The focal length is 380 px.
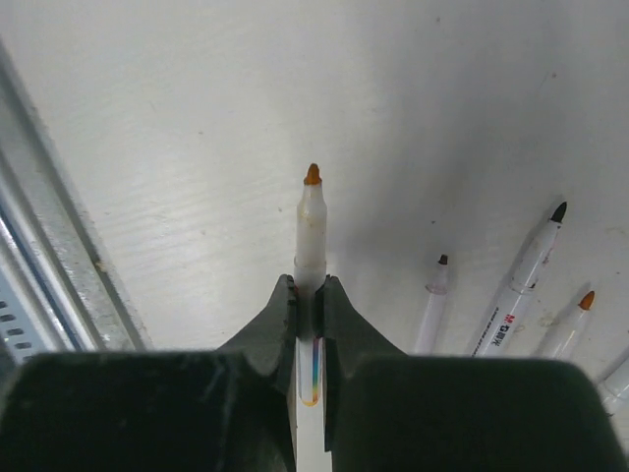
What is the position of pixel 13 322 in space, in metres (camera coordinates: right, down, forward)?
(-0.199, 0.055, 0.249)

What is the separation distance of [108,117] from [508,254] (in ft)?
0.601

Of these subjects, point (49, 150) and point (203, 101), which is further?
point (49, 150)

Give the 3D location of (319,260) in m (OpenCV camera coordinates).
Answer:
(0.001, 0.007, 0.132)

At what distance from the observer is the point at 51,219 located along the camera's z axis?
0.209m

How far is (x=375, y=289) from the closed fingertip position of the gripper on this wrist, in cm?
3.4

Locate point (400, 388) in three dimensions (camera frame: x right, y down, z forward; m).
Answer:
(0.007, 0.013, 0.033)

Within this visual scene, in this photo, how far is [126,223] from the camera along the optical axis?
0.634 ft

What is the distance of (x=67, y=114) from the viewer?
18.0 cm

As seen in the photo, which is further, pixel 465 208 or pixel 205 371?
pixel 465 208

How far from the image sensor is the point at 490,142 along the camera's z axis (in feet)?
0.447

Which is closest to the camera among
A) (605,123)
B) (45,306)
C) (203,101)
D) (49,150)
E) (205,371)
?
(205,371)

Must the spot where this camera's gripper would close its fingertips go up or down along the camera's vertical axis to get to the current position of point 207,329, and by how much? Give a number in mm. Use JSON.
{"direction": "down", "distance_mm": 31}

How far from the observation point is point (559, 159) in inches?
5.22

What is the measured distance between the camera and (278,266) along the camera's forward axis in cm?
17.8

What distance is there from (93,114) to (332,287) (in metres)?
0.140

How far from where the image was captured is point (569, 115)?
0.417 ft

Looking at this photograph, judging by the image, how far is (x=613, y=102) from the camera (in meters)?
0.123

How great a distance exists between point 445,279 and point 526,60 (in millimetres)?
83

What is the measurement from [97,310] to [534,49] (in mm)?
248

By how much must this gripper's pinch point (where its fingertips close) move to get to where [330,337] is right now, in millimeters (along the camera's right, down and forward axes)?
(5, 5, -62)

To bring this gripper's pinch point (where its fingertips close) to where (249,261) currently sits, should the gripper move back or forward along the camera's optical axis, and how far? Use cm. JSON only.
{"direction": "forward", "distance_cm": 3.2}

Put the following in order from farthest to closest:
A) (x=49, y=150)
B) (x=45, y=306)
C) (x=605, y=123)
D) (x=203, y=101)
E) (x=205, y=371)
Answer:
(x=45, y=306) → (x=49, y=150) → (x=203, y=101) → (x=605, y=123) → (x=205, y=371)

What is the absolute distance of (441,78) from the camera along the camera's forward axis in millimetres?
133

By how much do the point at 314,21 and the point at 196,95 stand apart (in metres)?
0.057

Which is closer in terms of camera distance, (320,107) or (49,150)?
(320,107)

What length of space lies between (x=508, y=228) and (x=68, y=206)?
21.4 cm
